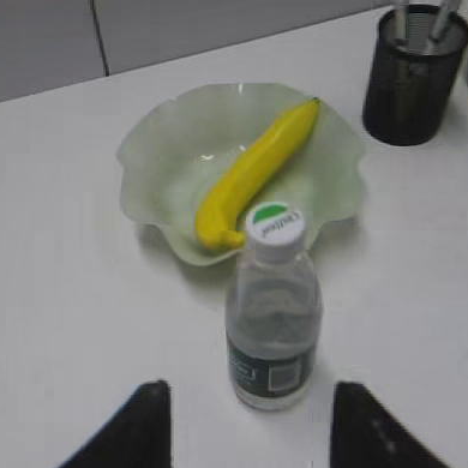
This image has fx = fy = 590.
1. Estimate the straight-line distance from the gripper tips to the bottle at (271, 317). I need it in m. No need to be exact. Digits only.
0.21
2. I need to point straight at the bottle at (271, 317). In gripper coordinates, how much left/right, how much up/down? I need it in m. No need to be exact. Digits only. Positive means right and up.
0.02, -0.07
